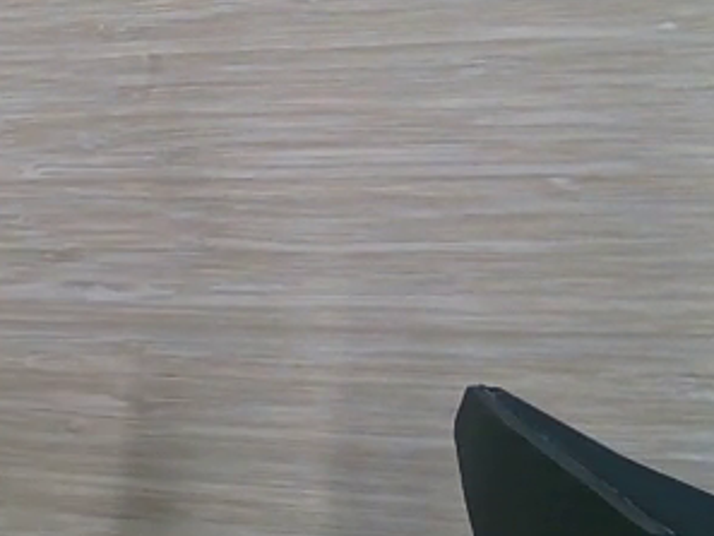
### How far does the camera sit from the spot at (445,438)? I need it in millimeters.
approximately 242 mm

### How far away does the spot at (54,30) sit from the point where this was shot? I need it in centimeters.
approximately 30.3 cm

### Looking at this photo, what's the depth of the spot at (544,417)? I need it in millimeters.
approximately 135 mm

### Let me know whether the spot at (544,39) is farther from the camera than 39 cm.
no

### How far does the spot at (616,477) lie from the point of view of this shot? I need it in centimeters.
approximately 10.9 cm

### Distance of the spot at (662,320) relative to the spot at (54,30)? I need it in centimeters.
approximately 20.5 cm

